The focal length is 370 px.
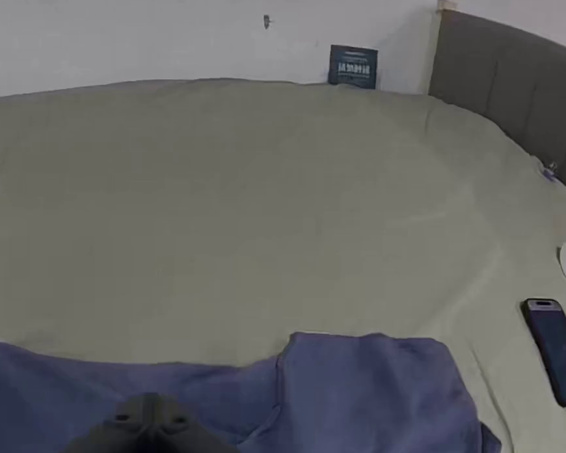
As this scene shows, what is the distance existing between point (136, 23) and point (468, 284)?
42.51 inches

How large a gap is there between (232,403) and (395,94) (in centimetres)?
109.8

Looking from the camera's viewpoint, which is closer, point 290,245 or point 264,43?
point 290,245

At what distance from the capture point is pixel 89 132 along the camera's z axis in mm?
638

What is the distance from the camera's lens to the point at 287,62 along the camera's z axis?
1.16 metres

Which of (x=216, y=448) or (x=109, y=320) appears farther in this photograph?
(x=109, y=320)

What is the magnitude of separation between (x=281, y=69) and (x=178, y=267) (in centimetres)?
97.0

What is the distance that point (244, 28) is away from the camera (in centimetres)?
105.9

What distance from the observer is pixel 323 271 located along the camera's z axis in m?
0.41

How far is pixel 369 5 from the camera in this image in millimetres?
1102

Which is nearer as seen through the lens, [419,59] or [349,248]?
[349,248]

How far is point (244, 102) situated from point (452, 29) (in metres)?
0.76

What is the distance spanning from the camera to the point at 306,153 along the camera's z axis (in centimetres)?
65.3

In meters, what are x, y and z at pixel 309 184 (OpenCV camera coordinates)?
(0.042, -0.062, 0.564)

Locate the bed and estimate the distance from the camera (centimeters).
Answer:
[140, 207], 45.3 centimeters

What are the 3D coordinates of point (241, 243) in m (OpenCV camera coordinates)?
(-0.048, 0.020, 0.427)

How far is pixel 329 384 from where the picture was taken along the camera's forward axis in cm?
24.2

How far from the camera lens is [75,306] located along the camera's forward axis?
1.005ft

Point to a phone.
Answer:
(560, 362)
